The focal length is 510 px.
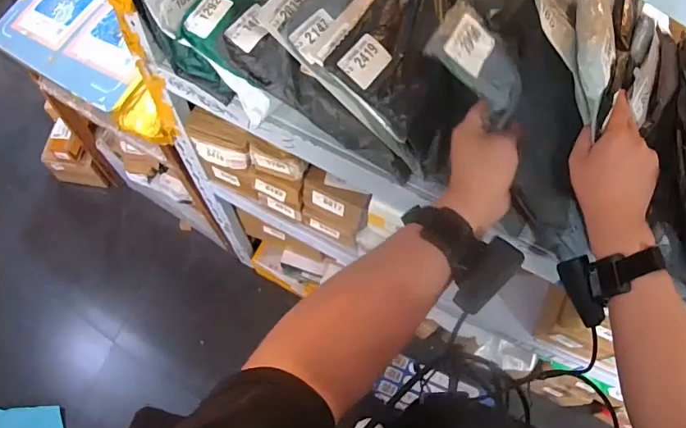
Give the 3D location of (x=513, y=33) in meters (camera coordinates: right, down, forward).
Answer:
(0.166, -0.186, 0.468)

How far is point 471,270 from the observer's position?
41.8 centimetres

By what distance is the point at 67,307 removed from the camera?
1.41 meters

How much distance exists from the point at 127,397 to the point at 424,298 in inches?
50.49

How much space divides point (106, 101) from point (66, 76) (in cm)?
12.1

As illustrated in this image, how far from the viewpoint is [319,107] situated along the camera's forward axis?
1.812 feet

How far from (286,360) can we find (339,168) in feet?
1.03

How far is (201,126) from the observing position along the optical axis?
2.606 ft

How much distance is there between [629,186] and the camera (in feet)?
1.28

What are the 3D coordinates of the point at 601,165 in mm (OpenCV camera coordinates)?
(227, -44, 403)

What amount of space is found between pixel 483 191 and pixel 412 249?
93mm

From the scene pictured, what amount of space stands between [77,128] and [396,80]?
1.06 m

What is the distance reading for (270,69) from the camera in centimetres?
54.0

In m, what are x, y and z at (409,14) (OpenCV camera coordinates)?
(0.067, -0.226, 0.536)

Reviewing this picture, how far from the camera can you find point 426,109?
538 mm

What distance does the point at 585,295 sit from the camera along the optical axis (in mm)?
431

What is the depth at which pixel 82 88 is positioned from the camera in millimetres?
797
